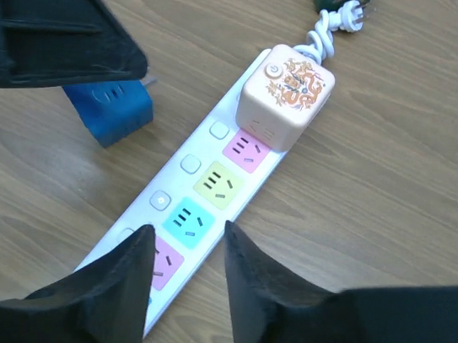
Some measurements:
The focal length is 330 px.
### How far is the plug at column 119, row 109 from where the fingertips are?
14.7 cm.

